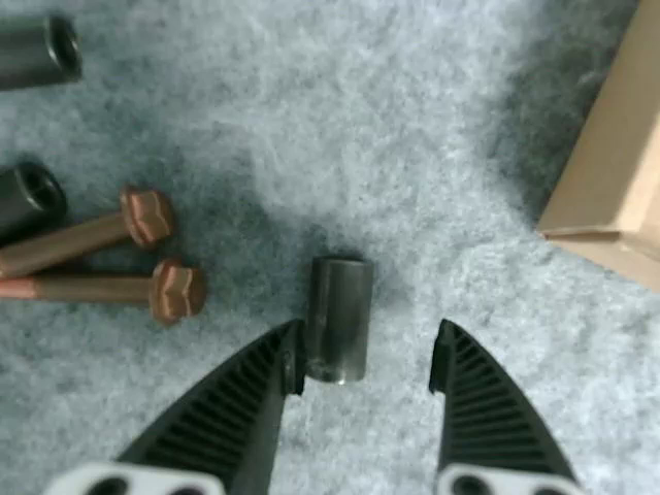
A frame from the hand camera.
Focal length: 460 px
* **which farther the lone dark sleeve at pixel x=340, y=319 or the point at x=237, y=450:** The lone dark sleeve at pixel x=340, y=319.
* **the point at x=150, y=279 depth value:** 13.1 centimeters.
* **sensor-to-point at x=81, y=104 distance:** 13.7 centimeters.
* **estimated depth of the point at x=583, y=154:** 12.6 centimeters.
* **the point at x=620, y=123 observed depth:** 11.3 centimeters.
* **measured depth of the point at x=136, y=393:** 14.0 centimeters.
* **distance from camera to the point at x=443, y=81:** 13.7 centimeters.
